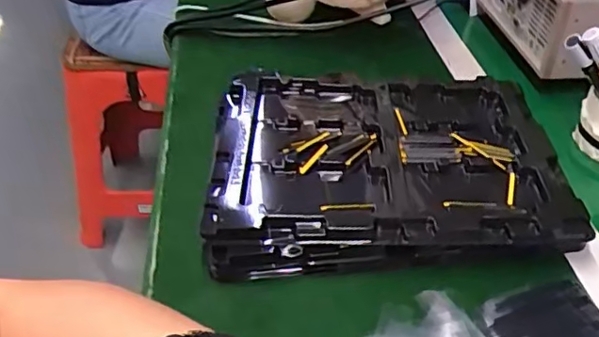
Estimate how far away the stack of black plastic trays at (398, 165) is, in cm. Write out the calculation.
Endpoints: (199, 234), (581, 200)
True size ≈ 30.8 cm
Size in the image = √((581 - 199)² + (234 - 200)²) = 384 px
Focal length ≈ 580 px
Distance from the camera = focal length × true size / size in the image = 580 × 30.8 / 384 = 46.5 cm
